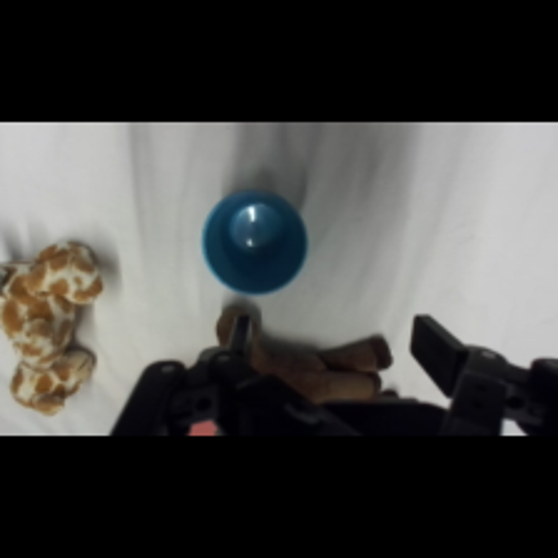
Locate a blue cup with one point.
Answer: 255,242
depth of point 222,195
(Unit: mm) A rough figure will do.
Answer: 291
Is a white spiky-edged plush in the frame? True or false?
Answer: False.
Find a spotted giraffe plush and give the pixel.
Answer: 48,327
